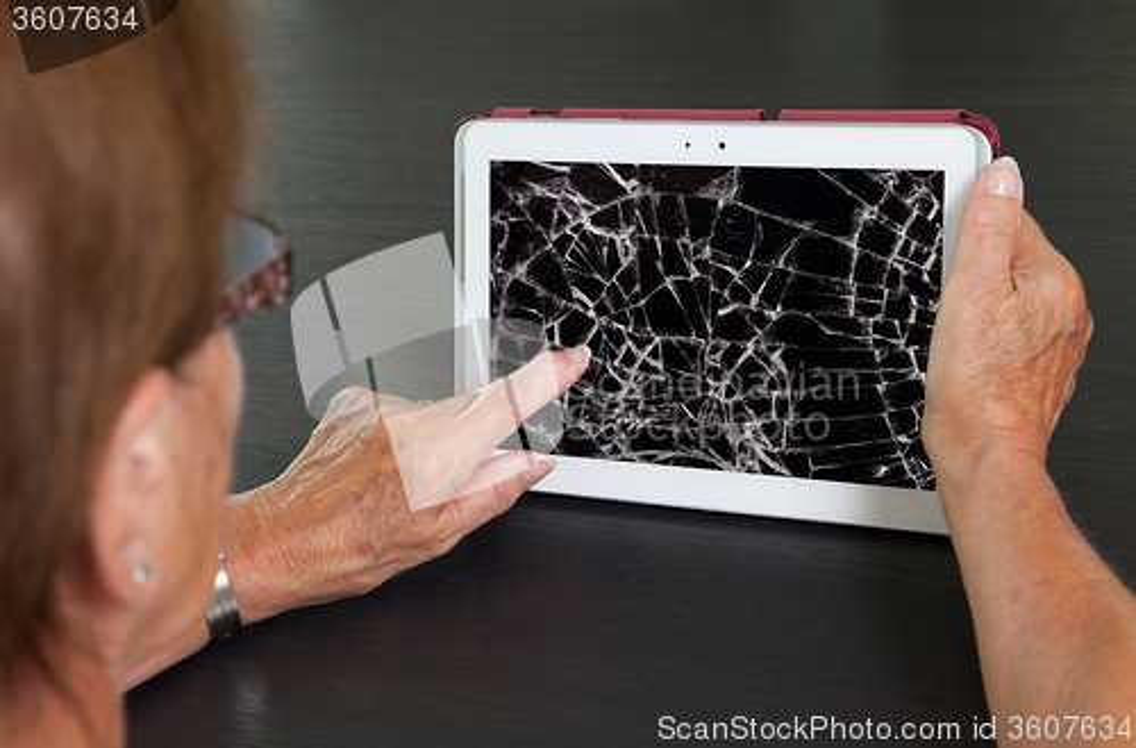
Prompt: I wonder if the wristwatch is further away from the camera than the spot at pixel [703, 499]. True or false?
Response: false

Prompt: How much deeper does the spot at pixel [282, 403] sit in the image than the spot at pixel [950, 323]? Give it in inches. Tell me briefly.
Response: 6.4 in behind.

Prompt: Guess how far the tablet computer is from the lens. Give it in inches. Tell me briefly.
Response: That's 26.0 in.

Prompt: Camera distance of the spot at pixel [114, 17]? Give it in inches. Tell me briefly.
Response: It's about 13.6 in away.

